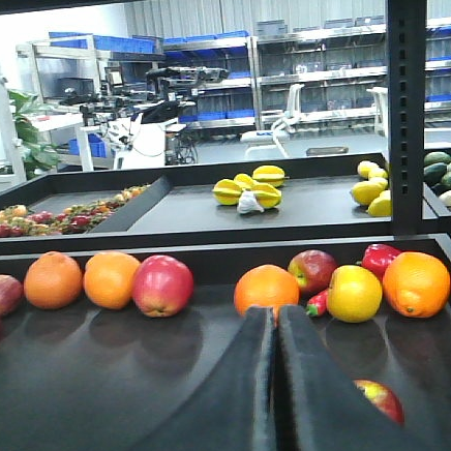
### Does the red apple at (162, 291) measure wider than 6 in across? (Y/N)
N

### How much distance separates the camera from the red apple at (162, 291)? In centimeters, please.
77.8

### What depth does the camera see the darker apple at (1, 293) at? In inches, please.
33.2

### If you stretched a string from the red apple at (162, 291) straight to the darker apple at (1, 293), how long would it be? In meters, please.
0.283

